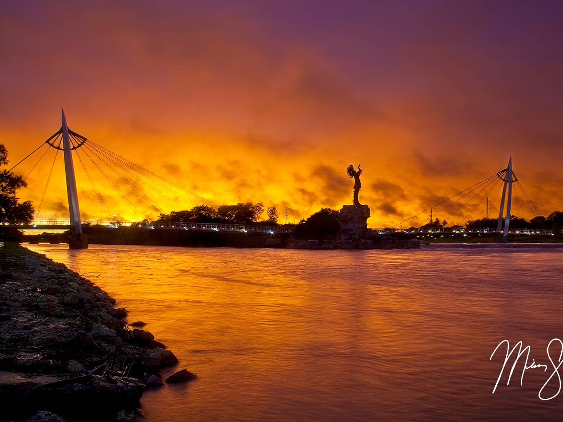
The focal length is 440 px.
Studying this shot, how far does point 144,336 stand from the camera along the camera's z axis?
8799 mm

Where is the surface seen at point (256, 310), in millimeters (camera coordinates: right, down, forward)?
(-854, 3377, 14873)

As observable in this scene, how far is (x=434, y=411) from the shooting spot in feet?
19.3

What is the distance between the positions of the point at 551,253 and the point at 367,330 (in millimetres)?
66420

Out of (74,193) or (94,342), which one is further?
(74,193)

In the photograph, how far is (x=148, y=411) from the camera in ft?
18.7

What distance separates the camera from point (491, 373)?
24.4 ft

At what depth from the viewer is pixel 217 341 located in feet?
32.8

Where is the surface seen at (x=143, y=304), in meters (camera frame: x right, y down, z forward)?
(-4.93, 3.34, 15.73)

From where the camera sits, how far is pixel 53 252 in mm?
61547

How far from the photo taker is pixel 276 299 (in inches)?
708

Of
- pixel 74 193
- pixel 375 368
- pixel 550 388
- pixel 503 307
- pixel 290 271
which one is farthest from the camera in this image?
pixel 74 193

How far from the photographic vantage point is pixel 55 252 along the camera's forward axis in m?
61.6

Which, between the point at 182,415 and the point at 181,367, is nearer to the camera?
the point at 182,415

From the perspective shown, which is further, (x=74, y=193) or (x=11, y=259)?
(x=74, y=193)

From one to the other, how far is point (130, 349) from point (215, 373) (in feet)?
5.71

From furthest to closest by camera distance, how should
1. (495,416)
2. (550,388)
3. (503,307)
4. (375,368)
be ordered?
1. (503,307)
2. (375,368)
3. (550,388)
4. (495,416)

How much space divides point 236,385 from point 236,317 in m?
6.45

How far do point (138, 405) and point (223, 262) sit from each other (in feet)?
136

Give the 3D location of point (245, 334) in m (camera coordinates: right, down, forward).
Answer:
(-0.88, 3.05, 10.81)

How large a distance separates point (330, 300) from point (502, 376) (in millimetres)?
10437

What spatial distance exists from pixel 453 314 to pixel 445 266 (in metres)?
29.4

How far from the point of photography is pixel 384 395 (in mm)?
6527
